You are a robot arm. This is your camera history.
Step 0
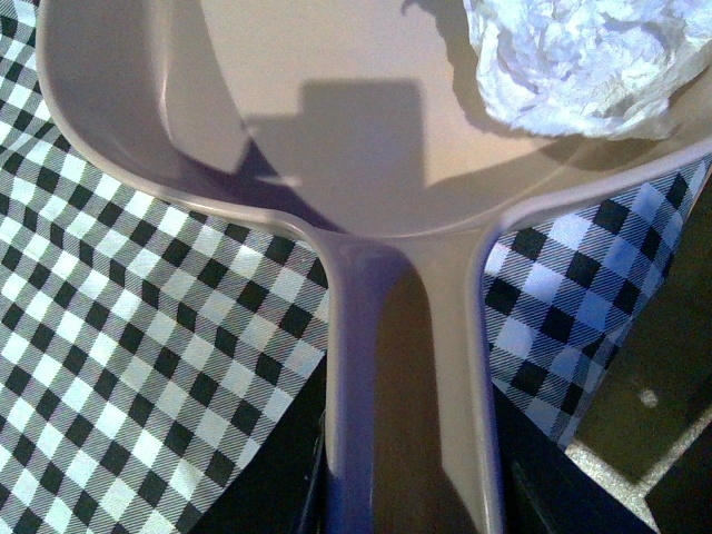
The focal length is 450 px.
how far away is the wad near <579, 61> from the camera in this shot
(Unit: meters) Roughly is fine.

0.13 m.

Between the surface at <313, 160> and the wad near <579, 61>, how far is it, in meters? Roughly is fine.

0.09 m.

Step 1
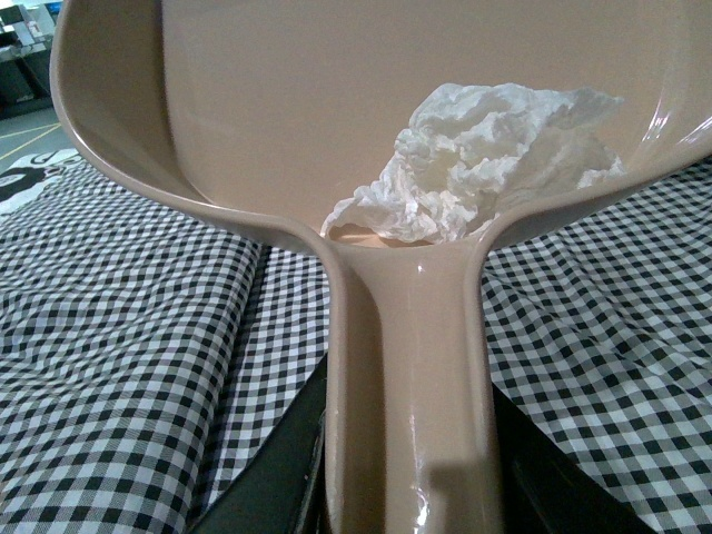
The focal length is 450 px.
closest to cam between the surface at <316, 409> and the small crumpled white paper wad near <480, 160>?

The surface at <316, 409>.

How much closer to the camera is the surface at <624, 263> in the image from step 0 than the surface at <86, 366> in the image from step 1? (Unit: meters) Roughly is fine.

0.29 m.

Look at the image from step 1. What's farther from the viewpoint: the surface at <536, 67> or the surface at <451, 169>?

The surface at <536, 67>.

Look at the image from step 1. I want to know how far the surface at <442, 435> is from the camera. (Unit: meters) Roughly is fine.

0.08 m.

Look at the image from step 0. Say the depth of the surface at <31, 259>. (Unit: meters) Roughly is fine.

0.22 m.

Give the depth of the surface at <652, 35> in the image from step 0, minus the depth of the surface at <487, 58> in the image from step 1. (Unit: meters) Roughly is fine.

-0.05 m.

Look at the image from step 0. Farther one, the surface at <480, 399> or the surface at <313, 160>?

The surface at <313, 160>.

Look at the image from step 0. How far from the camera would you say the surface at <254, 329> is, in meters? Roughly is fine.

0.18 m.

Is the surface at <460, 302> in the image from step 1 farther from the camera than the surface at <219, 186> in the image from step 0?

No.

